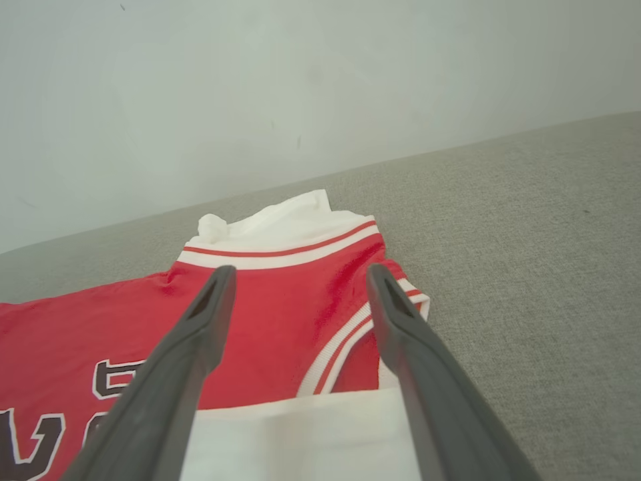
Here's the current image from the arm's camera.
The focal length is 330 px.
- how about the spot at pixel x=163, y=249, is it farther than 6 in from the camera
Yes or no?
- Yes.
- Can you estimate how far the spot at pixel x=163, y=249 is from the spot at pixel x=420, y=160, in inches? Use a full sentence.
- The vector from the spot at pixel x=420, y=160 to the spot at pixel x=163, y=249 has a length of 10.6 in.
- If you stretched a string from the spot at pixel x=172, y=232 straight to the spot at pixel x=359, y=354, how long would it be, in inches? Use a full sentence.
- The spot at pixel x=172, y=232 and the spot at pixel x=359, y=354 sit about 9.9 in from each other.
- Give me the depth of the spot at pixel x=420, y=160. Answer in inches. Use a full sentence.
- The camera sees the spot at pixel x=420, y=160 at a depth of 13.4 in.
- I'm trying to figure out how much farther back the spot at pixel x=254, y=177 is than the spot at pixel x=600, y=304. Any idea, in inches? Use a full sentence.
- The spot at pixel x=254, y=177 is farther from the camera than the spot at pixel x=600, y=304 by 15.4 in.
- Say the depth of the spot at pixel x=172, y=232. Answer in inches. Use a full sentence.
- Measured from the camera, the spot at pixel x=172, y=232 is 13.0 in away.
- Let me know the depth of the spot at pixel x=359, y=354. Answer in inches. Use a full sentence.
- The z-distance from the camera to the spot at pixel x=359, y=354 is 6.2 in.
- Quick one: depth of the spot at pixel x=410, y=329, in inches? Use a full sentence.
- The photo places the spot at pixel x=410, y=329 at a depth of 3.0 in.
